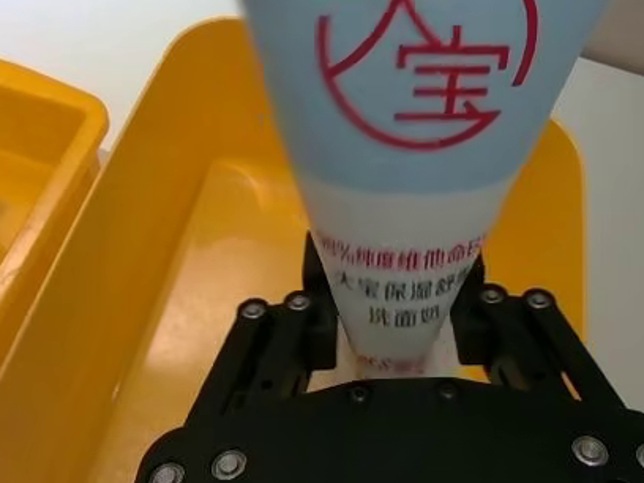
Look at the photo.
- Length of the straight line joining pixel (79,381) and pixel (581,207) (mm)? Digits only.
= 227
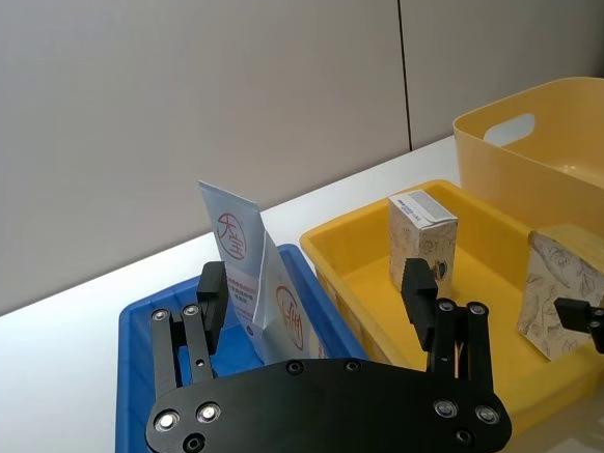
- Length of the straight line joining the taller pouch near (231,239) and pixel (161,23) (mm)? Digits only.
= 314
